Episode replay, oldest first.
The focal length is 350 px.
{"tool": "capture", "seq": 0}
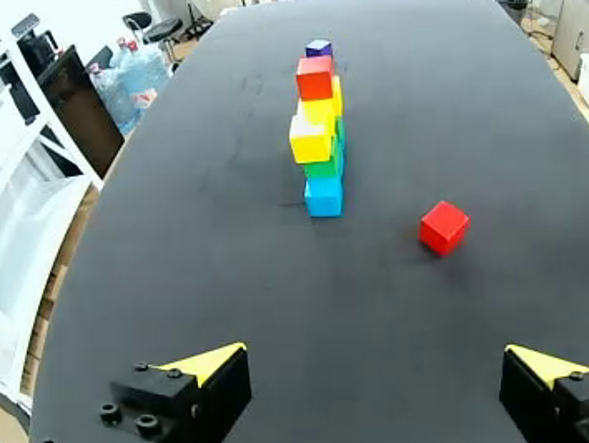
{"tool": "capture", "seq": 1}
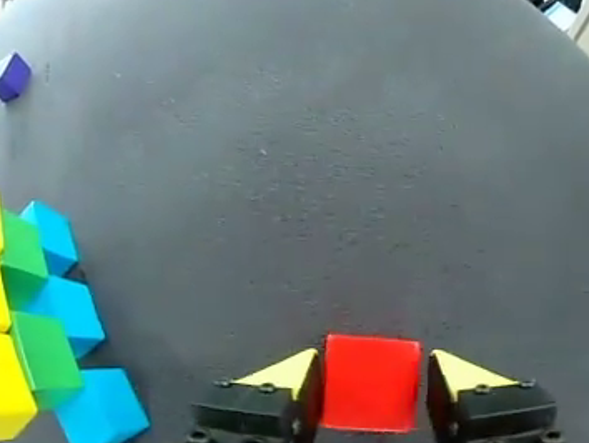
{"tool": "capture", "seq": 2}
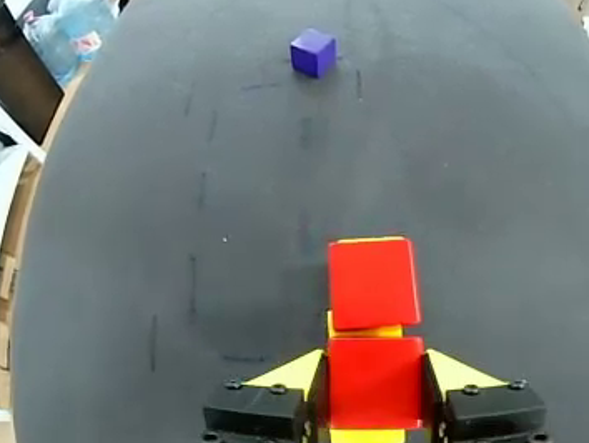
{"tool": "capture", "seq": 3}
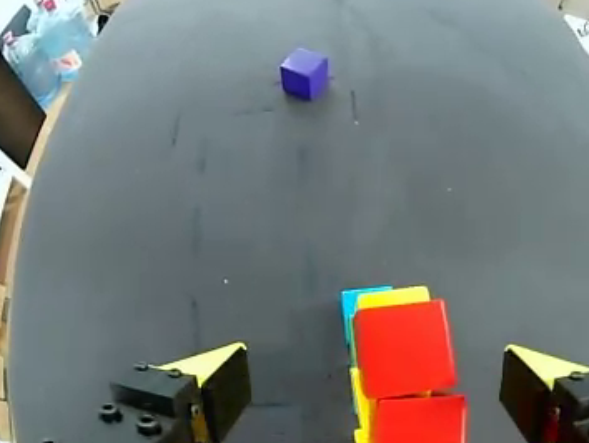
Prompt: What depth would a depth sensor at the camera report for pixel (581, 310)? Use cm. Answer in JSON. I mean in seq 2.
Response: {"value_cm": 19.9}

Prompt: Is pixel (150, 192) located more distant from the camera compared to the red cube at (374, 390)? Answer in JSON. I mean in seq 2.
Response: {"value": true}

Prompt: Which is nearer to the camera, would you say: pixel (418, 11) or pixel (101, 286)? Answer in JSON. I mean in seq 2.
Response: {"value": "pixel (101, 286)"}

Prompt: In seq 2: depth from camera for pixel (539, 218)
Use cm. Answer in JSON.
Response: {"value_cm": 23.2}

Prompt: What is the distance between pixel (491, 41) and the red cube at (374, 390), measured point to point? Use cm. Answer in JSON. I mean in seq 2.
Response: {"value_cm": 39.2}

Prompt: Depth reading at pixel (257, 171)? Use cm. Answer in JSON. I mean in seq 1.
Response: {"value_cm": 16.1}

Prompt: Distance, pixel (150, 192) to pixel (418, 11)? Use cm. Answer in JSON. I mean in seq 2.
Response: {"value_cm": 35.0}

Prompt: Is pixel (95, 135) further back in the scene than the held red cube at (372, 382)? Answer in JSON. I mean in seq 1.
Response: {"value": true}

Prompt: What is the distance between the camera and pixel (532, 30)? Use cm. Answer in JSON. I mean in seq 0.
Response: {"value_cm": 188.3}

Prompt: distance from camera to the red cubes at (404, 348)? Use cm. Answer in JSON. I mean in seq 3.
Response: {"value_cm": 10.3}

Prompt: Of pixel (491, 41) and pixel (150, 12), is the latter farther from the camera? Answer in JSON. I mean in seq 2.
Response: {"value": true}

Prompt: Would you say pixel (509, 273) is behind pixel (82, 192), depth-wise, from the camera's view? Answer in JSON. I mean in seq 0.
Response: {"value": false}

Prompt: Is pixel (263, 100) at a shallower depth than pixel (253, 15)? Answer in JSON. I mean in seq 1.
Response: {"value": true}

